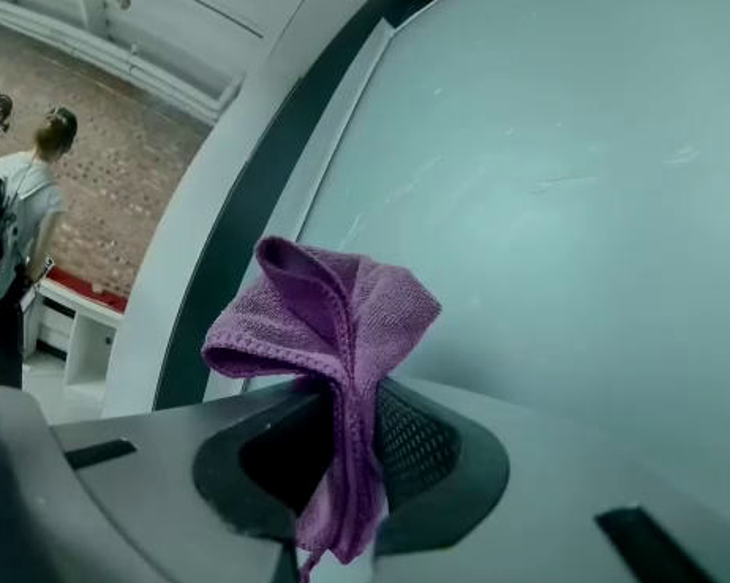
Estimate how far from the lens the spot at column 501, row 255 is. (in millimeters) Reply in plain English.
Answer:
The spot at column 501, row 255 is at a depth of 119 millimeters.
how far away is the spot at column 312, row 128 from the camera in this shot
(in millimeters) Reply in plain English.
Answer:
Seen from the camera, the spot at column 312, row 128 lies at a depth of 354 millimeters.
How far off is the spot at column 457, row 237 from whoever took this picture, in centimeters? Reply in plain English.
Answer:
The spot at column 457, row 237 is at a depth of 14.4 centimeters.
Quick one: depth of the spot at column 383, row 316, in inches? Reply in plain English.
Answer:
Seen from the camera, the spot at column 383, row 316 lies at a depth of 4.1 inches.
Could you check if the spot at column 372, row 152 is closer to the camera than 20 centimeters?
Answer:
No.
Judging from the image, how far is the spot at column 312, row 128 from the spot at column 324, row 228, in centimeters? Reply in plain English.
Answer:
Between the spot at column 312, row 128 and the spot at column 324, row 228, the distance is 21.4 centimeters.
